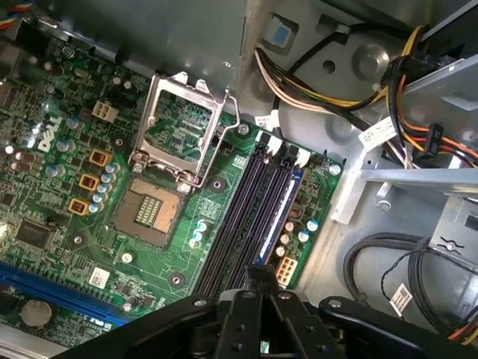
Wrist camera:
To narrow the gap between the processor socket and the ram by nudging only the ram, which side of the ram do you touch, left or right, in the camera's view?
right

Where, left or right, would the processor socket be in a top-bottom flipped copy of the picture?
left

